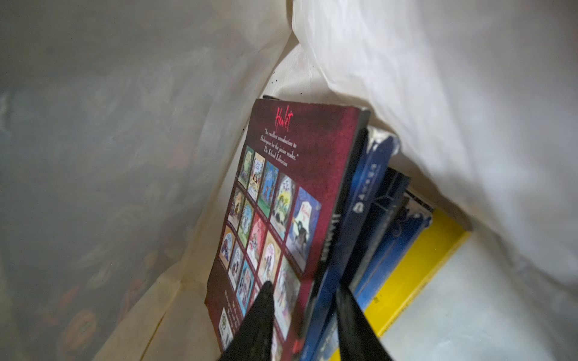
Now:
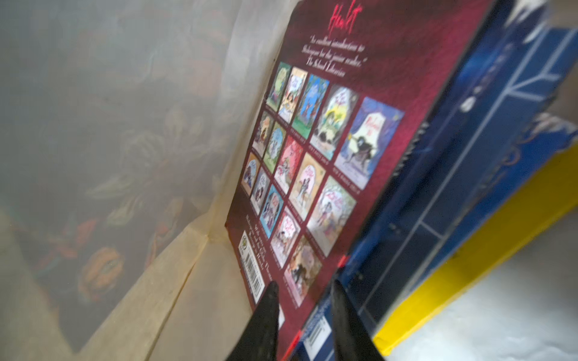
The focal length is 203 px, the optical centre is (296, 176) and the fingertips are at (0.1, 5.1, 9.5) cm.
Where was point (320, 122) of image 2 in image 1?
[275, 204]
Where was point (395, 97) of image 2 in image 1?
[315, 190]
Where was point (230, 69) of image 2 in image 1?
[203, 143]
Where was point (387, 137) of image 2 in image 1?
[314, 225]
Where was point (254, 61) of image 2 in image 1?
[225, 135]
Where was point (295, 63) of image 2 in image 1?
[256, 149]
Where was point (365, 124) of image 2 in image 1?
[301, 211]
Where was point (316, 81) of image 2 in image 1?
[271, 167]
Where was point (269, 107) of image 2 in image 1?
[241, 184]
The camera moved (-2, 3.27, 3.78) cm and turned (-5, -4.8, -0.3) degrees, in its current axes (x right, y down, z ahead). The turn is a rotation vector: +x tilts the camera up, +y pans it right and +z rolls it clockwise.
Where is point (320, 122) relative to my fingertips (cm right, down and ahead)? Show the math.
Same point in image 1: (275, 204)
Lens distortion: small, but non-square pixels can throw off triangulation
Depth ~ 11.1 cm
Right of the camera ~ 1.3 cm
Down from the camera ~ -2.8 cm
From the fingertips = (right, down, depth) - fingertips = (1.3, -2.8, 11.1) - (0.1, 5.1, 9.5) = (1.2, -7.9, 1.6) cm
Between the fingers? no
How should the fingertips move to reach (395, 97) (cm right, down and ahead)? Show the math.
Same point in image 1: (315, 190)
Lens distortion: small, but non-square pixels can throw off triangulation
Depth ~ 7.8 cm
Right of the camera ~ 3.8 cm
Down from the camera ~ -2.8 cm
From the fingertips = (right, down, depth) - fingertips = (3.8, -2.8, 7.8) - (0.1, 5.1, 9.5) = (3.7, -7.9, -1.7) cm
Between the fingers? no
